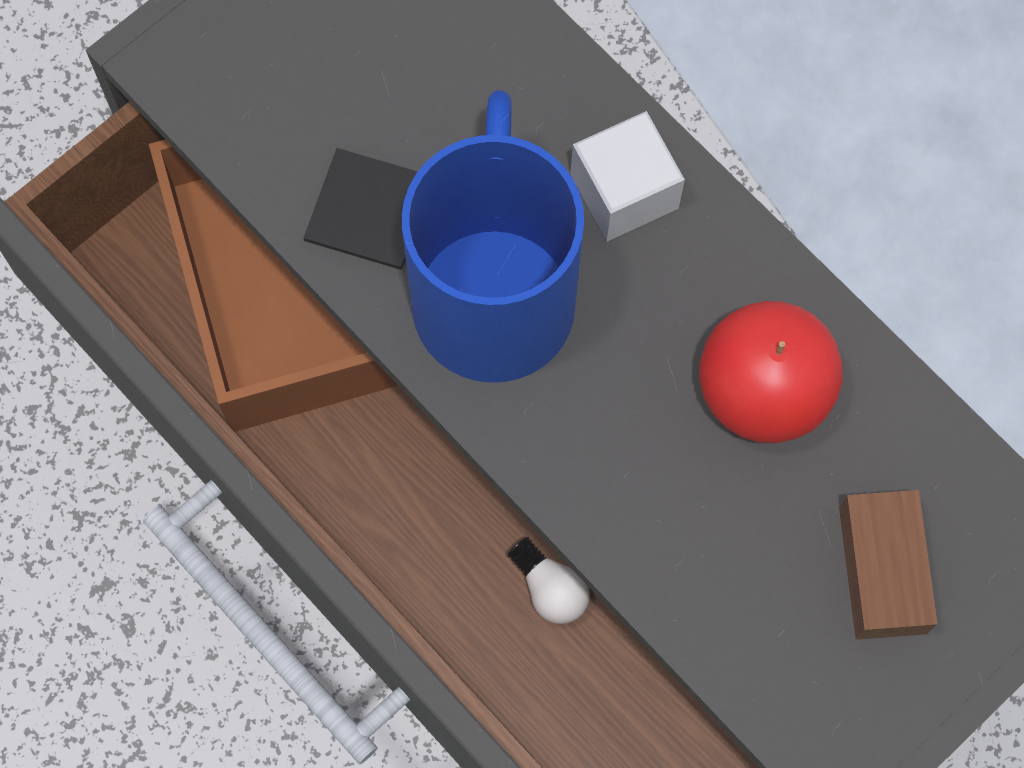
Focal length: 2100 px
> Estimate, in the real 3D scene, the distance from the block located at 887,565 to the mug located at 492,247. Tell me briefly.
They're about 221 mm apart.
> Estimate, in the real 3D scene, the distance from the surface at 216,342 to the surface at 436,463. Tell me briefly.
They're about 123 mm apart.
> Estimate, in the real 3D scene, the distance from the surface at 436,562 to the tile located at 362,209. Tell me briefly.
They're about 178 mm apart.
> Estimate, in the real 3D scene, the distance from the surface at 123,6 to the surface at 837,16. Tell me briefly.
They're about 1000 mm apart.
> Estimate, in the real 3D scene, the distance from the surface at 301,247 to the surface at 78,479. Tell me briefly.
They're about 274 mm apart.
